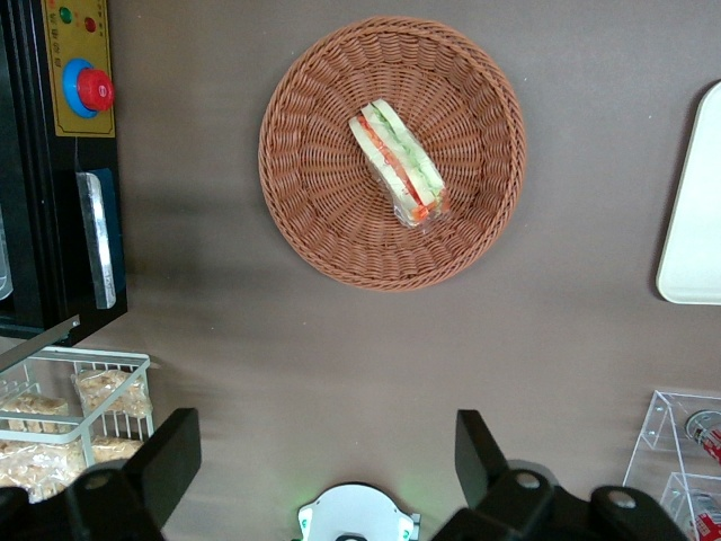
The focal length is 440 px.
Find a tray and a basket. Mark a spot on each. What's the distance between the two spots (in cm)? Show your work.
Tray: at (693, 203), depth ~ 51.4 cm
Basket: at (316, 203), depth ~ 54.4 cm
Gap in the image plane ~ 45.0 cm
Depth gap = 54.4 - 51.4 = 3.0 cm
Distance = sqrt(gap in the image plane**2 + depth gap**2) = sqrt(45.0**2 + 3.0**2) = 45.1 cm
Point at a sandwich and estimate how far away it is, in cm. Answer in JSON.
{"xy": [399, 165], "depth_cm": 44.0}
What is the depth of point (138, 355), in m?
0.642
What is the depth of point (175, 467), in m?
0.129
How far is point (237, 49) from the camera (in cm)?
50.0
